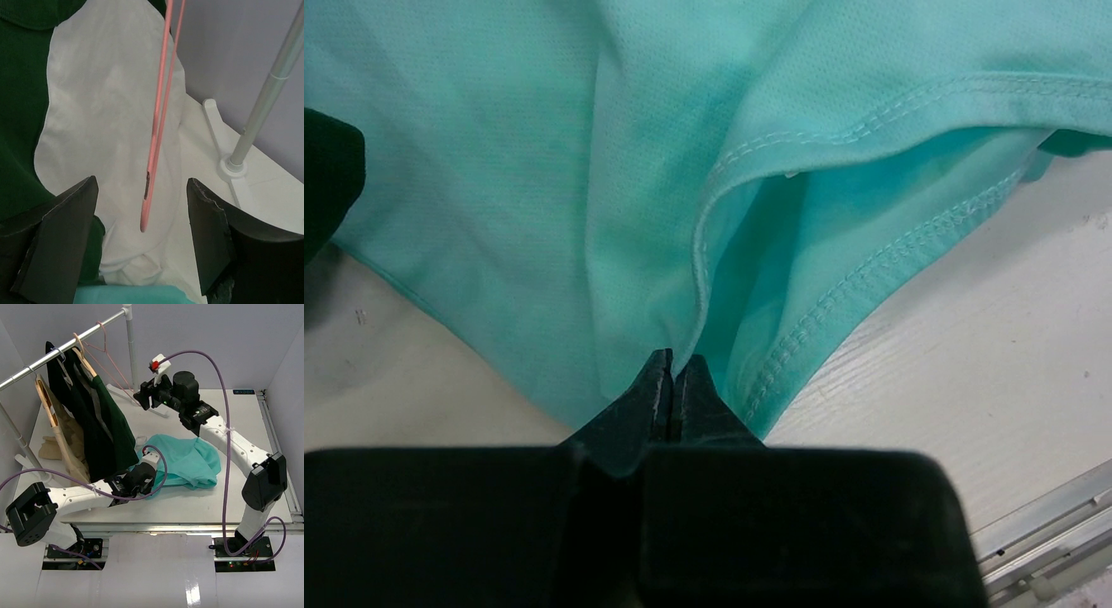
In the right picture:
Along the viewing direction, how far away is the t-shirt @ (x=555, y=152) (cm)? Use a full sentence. From the viewpoint of this photo, the t-shirt @ (x=555, y=152) is 18.0 centimeters away.
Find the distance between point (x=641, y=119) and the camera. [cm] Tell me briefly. The photo places point (x=641, y=119) at a depth of 15.8 centimeters.
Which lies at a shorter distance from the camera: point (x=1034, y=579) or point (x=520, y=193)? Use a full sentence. From the camera's viewpoint, the closer of point (x=1034, y=579) and point (x=520, y=193) is point (x=520, y=193).
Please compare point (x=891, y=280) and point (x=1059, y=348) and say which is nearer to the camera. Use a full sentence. From the camera's viewpoint, the closer of point (x=891, y=280) and point (x=1059, y=348) is point (x=891, y=280).
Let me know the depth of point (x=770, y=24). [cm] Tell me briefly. Point (x=770, y=24) appears at a camera distance of 15.9 centimeters.
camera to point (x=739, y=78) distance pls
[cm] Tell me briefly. Measured from the camera, point (x=739, y=78) is 15.8 centimeters away.
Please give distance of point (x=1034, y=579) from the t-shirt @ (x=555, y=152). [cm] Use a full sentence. As the crow flies, point (x=1034, y=579) to the t-shirt @ (x=555, y=152) is 27.8 centimeters.
